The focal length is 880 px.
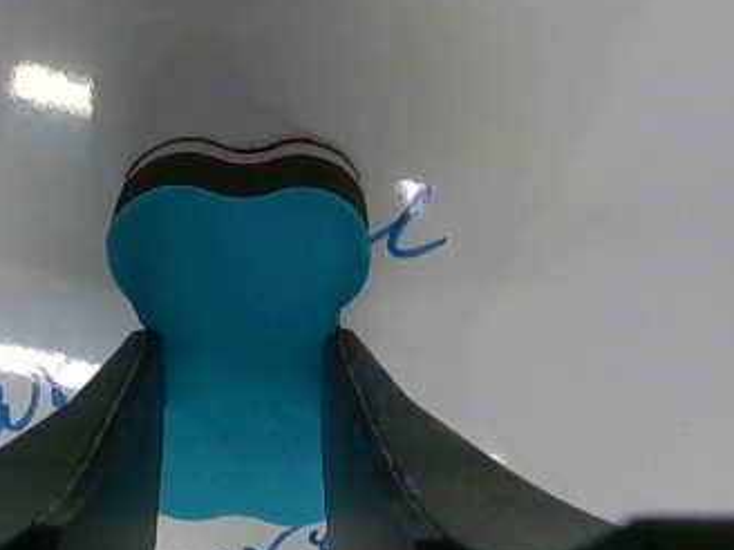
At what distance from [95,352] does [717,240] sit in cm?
12.0

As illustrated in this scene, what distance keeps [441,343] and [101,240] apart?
70 millimetres

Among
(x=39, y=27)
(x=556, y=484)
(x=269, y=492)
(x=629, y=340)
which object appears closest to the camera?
(x=39, y=27)

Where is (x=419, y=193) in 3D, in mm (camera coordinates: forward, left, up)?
(158, -9, 15)

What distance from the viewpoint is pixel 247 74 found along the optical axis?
0.140m

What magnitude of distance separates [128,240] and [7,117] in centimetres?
3.0

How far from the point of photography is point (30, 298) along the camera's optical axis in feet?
0.519

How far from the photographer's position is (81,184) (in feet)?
0.481

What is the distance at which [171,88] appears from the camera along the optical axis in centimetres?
13.9

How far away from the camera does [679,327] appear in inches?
7.24

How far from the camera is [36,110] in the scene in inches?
5.43

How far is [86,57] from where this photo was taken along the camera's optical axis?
13.4 centimetres

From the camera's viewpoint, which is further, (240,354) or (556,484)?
(556,484)

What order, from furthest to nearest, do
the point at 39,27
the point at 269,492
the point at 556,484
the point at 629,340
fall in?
the point at 556,484, the point at 629,340, the point at 269,492, the point at 39,27

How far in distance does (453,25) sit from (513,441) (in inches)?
3.75

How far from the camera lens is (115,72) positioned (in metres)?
0.136

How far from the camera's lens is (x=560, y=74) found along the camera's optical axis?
0.490ft

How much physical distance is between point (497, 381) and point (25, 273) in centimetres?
9.7

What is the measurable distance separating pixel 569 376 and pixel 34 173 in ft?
0.374

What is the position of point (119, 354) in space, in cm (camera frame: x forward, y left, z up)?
(12.5, 3.6, -1.2)

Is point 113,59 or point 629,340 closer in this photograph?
point 113,59

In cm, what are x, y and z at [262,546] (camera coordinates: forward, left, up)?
(20.5, 2.5, -6.4)

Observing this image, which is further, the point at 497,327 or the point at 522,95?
the point at 497,327
